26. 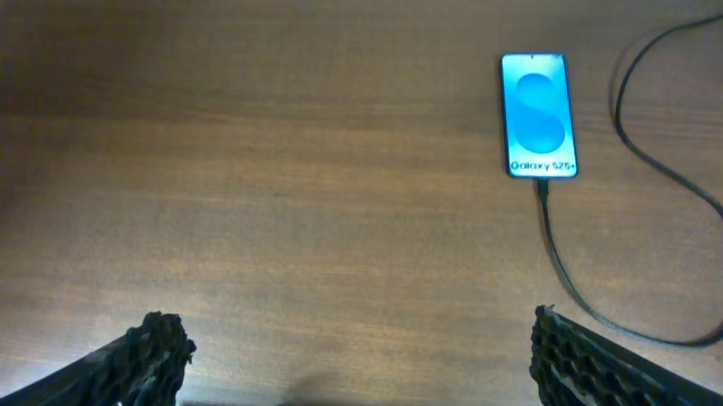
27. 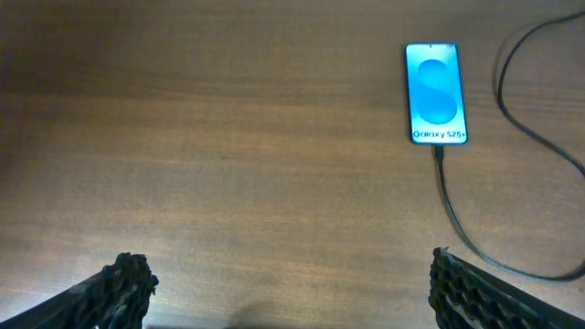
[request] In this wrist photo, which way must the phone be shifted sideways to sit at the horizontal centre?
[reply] Left
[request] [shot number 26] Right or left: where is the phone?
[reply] Right
